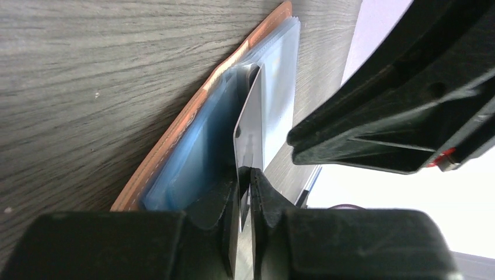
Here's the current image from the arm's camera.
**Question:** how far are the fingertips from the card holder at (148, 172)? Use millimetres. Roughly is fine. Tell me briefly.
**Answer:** roughly 77 millimeters

